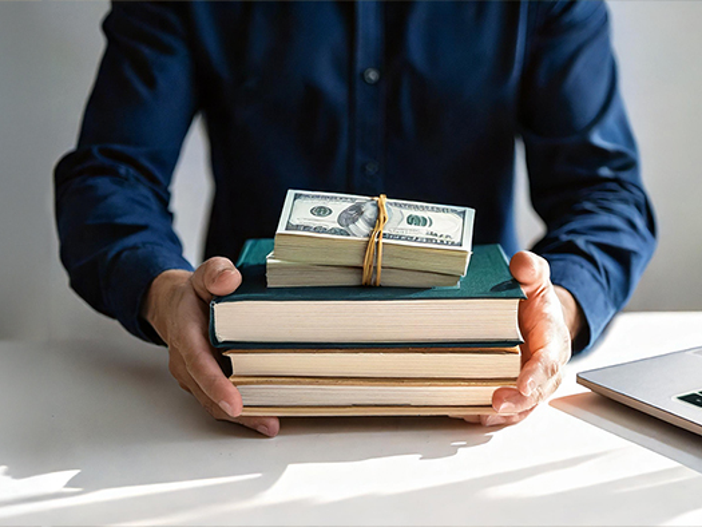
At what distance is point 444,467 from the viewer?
32.8 inches

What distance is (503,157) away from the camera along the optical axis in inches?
64.6

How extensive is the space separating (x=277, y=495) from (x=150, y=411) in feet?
0.94

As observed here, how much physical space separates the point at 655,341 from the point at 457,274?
0.50 m

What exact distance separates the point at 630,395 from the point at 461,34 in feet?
2.92

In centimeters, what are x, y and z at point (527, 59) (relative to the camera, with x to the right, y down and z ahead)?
(35, -41, 160)

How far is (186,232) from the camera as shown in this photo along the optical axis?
2190 millimetres

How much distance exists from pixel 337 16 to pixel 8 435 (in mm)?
991

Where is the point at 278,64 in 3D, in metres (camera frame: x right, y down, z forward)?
(-0.14, -0.39, 1.60)

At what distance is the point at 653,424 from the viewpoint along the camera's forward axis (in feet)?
3.01

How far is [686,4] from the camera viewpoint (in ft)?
6.98

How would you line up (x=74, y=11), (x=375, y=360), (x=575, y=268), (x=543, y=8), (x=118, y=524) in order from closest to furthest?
(x=118, y=524) < (x=375, y=360) < (x=575, y=268) < (x=543, y=8) < (x=74, y=11)

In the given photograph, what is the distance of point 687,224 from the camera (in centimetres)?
231

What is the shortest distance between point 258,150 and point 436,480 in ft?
3.29

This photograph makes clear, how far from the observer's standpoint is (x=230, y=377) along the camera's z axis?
2.93 ft

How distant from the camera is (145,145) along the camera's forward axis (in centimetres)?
155

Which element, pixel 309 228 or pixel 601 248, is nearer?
pixel 309 228

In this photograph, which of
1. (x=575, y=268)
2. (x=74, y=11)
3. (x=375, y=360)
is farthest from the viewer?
(x=74, y=11)

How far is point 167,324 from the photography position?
40.7 inches

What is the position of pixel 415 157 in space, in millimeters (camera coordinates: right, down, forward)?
(132, -218, 1645)

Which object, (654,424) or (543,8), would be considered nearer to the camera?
(654,424)

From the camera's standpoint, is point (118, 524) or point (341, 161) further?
point (341, 161)

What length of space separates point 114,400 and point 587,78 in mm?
1068
